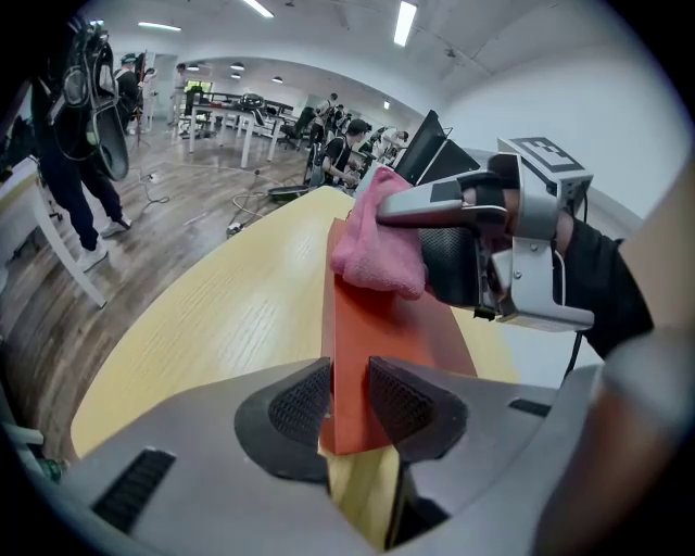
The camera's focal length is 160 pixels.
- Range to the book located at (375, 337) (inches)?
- I'd estimate 4.9 in.
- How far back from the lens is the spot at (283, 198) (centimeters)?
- I'd say 155.4 cm.
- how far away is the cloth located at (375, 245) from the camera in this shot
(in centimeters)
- Roughly 12.6 cm from the viewpoint.
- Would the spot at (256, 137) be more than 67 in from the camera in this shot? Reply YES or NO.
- YES
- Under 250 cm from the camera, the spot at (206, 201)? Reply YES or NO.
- YES
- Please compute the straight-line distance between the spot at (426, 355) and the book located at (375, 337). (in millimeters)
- ~50 mm
